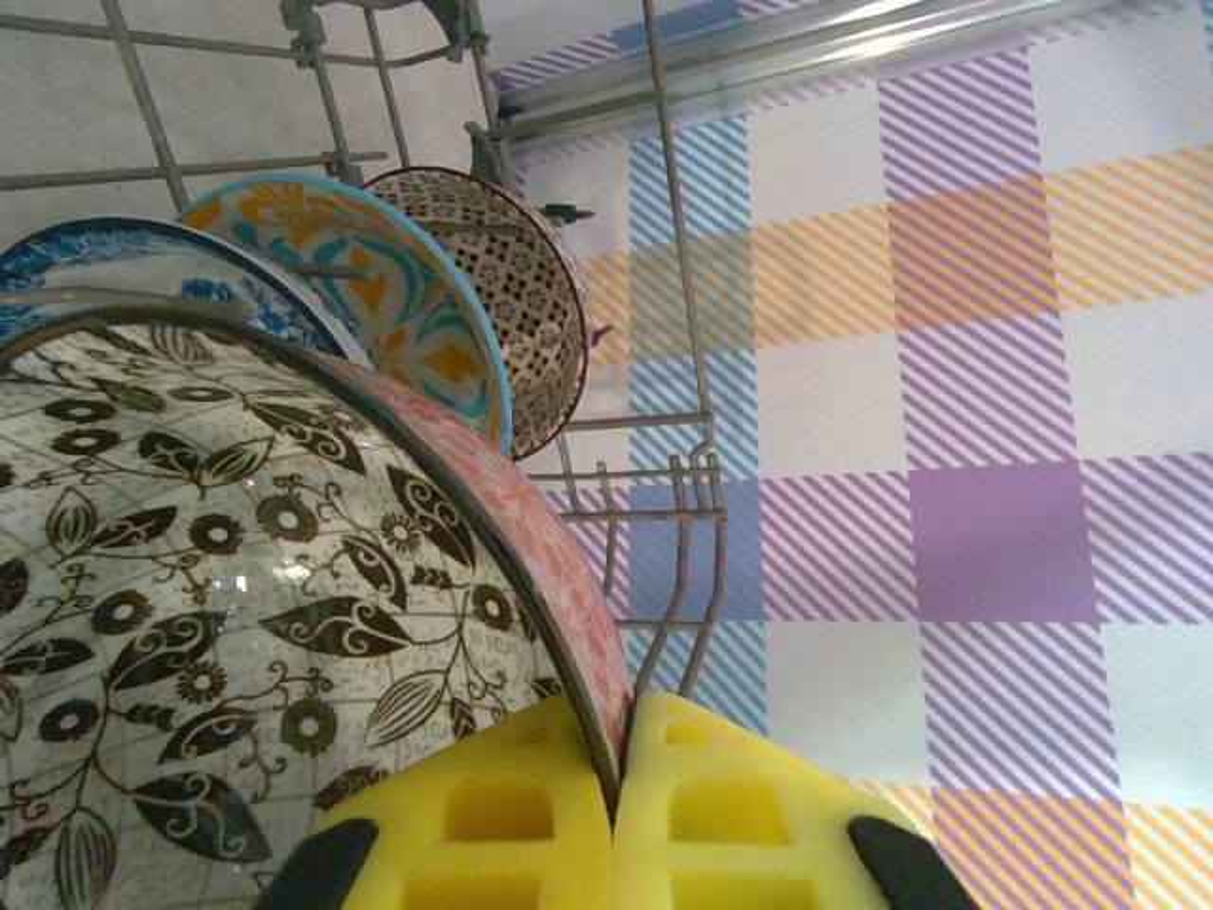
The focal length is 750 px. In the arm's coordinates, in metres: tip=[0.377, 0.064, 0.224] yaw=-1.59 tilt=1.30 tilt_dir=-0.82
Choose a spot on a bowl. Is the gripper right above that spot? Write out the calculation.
Bowl: pixel (228, 626)
Going straight down, the gripper lands at: (77, 723)
Error right in the image ≈ 0.015 m
Error up in the image ≈ 0.016 m
Image right, in the arm's axes = (cos(yaw), sin(yaw)) = (cos(-1.59), sin(-1.59)) = (-0.019, -1.000)
Image up, in the arm's axes = (-sin(yaw), cos(yaw)) = (1.000, -0.019)
Move = error right · image right + error up · image up = 0.015 · (-0.019, -1.000) + 0.016 · (1.000, -0.019) = (0.016, -0.015) m
Target = tip + move = (0.377, 0.064) + (0.016, -0.015) = (0.393, 0.049) m
Distance to move = √(0.016² + (-0.015)²) = 0.022 m
Lined up (within 0.02 m)? 0.022 ≥ 0.02, so no
